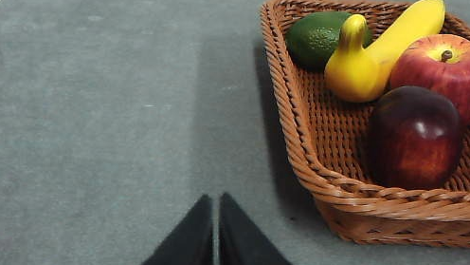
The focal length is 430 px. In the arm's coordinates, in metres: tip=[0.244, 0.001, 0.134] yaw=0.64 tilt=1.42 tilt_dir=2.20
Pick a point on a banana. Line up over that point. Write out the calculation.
Banana: pixel (408, 26)
Where the gripper would land: below the picture
Error right in the picture ≈ 0.173 m
Error up in the picture ≈ 0.275 m
Picture right, in the arm's axes = (cos(yaw), sin(yaw)) = (cos(0.64), sin(0.64)) = (0.802, 0.597)
Picture up, in the arm's axes = (-sin(yaw), cos(yaw)) = (-0.597, 0.802)
Move = error right · picture right + error up · picture up = 0.173 · (0.802, 0.597) + 0.275 · (-0.597, 0.802) = (-0.025, 0.324) m
New position = tip + move = (0.244, 0.001) + (-0.025, 0.324) = (0.219, 0.325) m
Length of the move = √((-0.025)² + 0.324²) = 0.325 m
Lined up already (within 0.02 m)? 0.325 ≥ 0.02, so no
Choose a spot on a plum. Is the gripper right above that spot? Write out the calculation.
Plum: pixel (414, 137)
Where the gripper would land: below the picture
Error right in the picture ≈ 0.118 m
Error up in the picture ≈ 0.119 m
Picture right, in the arm's axes = (cos(yaw), sin(yaw)) = (cos(0.64), sin(0.64)) = (0.802, 0.597)
Picture up, in the arm's axes = (-sin(yaw), cos(yaw)) = (-0.597, 0.802)
Move = error right · picture right + error up · picture up = 0.118 · (0.802, 0.597) + 0.119 · (-0.597, 0.802) = (0.024, 0.166) m
New position = tip + move = (0.244, 0.001) + (0.024, 0.166) = (0.268, 0.167) m
Length of the move = √(0.024² + 0.166²) = 0.168 m
Lined up (within 0.02 m)? 0.168 ≥ 0.02, so no
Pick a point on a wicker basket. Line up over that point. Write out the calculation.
Wicker basket: pixel (352, 203)
Where the gripper would land: below the picture
Error right in the picture ≈ 0.067 m
Error up in the picture ≈ 0.066 m
Picture right, in the arm's axes = (cos(yaw), sin(yaw)) = (cos(0.64), sin(0.64)) = (0.802, 0.597)
Picture up, in the arm's axes = (-sin(yaw), cos(yaw)) = (-0.597, 0.802)
Move = error right · picture right + error up · picture up = 0.067 · (0.802, 0.597) + 0.066 · (-0.597, 0.802) = (0.014, 0.093) m
New position = tip + move = (0.244, 0.001) + (0.014, 0.093) = (0.258, 0.094) m
Length of the move = √(0.014² + 0.093²) = 0.094 m
Lined up already (within 0.02 m)? 0.094 ≥ 0.02, so no
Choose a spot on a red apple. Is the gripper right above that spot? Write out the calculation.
Red apple: pixel (444, 71)
Where the gripper would land: below the picture
Error right in the picture ≈ 0.163 m
Error up in the picture ≈ 0.183 m
Picture right, in the arm's axes = (cos(yaw), sin(yaw)) = (cos(0.64), sin(0.64)) = (0.802, 0.597)
Picture up, in the arm's axes = (-sin(yaw), cos(yaw)) = (-0.597, 0.802)
Move = error right · picture right + error up · picture up = 0.163 · (0.802, 0.597) + 0.183 · (-0.597, 0.802) = (0.021, 0.244) m
New position = tip + move = (0.244, 0.001) + (0.021, 0.244) = (0.265, 0.245) m
Length of the move = √(0.021² + 0.244²) = 0.245 m
Lined up (within 0.02 m)? 0.245 ≥ 0.02, so no
